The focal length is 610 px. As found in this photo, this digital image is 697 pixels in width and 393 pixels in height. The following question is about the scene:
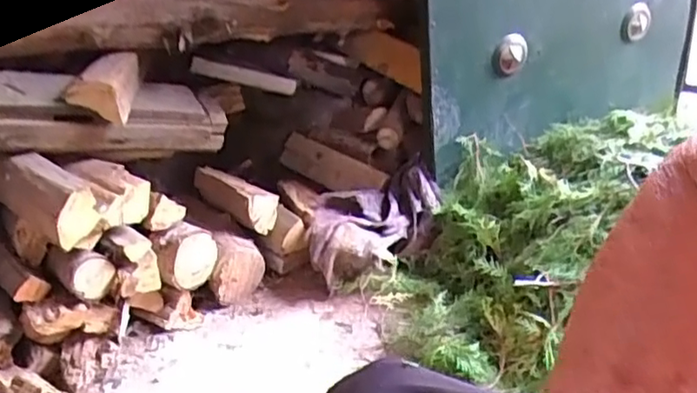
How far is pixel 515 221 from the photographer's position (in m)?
1.096

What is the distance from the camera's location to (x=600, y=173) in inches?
42.16

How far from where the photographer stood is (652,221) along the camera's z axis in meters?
0.274

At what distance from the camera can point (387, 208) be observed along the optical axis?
1.229 metres

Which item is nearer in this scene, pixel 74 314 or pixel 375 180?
pixel 74 314

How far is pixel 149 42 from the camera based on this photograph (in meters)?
1.106

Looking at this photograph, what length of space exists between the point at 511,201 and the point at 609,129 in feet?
0.797

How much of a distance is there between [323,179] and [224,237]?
0.344m

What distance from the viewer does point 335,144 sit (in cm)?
148.3

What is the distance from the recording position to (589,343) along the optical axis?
26.8 cm

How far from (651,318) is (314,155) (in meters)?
1.169

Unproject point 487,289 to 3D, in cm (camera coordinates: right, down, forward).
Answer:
(23.3, 15.4, 102.2)

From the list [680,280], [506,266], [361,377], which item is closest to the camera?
[680,280]

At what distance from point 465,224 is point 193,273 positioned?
0.501 m

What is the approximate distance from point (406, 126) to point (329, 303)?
1.485 ft

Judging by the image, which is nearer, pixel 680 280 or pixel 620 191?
pixel 680 280

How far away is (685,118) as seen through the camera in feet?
4.639

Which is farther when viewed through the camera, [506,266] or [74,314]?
[506,266]

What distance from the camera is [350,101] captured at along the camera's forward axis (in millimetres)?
1561

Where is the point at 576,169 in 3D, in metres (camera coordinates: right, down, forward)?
(0.414, -0.050, 1.110)

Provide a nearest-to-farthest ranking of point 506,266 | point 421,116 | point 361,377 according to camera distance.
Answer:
point 361,377 < point 506,266 < point 421,116

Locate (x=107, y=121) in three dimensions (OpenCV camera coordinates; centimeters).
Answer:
(-40.9, -12.7, 103.7)

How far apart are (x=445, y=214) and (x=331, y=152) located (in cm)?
30.2
